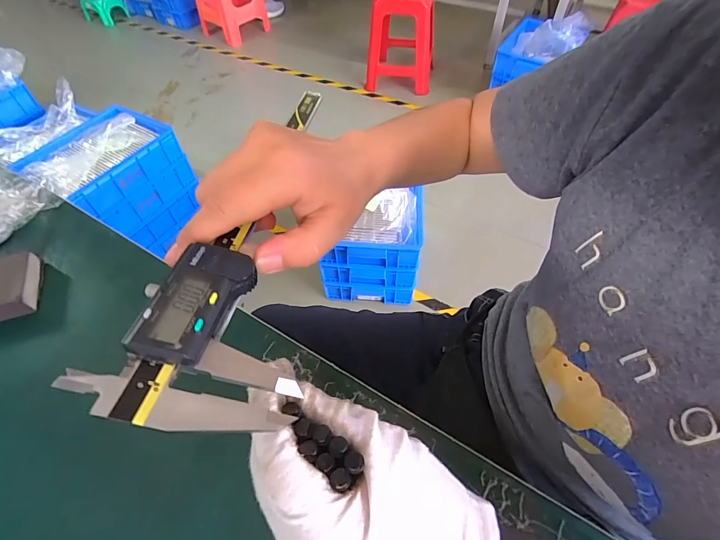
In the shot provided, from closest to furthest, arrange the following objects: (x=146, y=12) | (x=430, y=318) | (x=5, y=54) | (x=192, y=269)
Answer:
(x=192, y=269)
(x=430, y=318)
(x=5, y=54)
(x=146, y=12)

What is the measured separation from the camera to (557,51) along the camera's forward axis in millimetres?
1446

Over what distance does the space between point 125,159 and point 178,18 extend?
5.286ft

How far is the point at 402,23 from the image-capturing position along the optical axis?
178.8 cm

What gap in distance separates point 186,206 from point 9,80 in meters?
0.69

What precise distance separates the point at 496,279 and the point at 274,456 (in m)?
1.08

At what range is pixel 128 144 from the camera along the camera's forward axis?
3.601 ft

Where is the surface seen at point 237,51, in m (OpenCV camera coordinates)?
(-0.718, -1.279, 2.154)

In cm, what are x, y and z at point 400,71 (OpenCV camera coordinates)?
(20.1, -99.4, 184.0)

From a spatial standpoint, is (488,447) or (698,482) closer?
(698,482)

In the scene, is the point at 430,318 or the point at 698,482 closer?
the point at 698,482

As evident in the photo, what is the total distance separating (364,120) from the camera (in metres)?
1.99

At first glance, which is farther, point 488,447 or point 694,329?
point 488,447

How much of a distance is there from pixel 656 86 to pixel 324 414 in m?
0.24

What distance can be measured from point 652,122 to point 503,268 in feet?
3.11

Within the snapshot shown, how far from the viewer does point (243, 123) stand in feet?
5.96

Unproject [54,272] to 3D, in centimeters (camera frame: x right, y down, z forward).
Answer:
(-34.8, 0.3, 41.8)

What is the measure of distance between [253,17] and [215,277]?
2.67 metres

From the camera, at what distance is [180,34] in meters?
2.17

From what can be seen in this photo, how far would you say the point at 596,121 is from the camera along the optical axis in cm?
22.2

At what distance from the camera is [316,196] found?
0.643 ft

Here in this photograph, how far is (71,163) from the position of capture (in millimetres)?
1038

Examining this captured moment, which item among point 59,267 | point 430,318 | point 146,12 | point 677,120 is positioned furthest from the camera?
point 146,12
